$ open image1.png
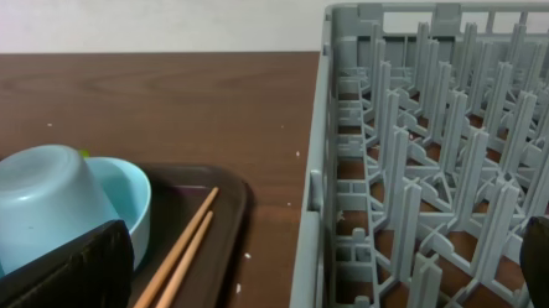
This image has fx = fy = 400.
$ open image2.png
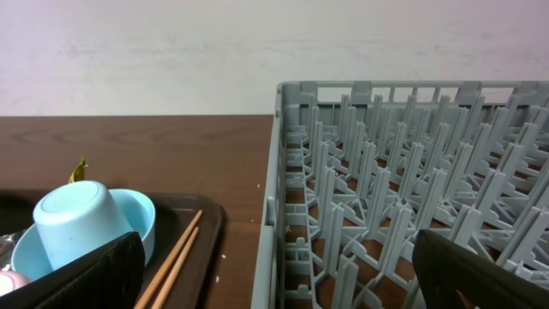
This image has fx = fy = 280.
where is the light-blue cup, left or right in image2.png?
left
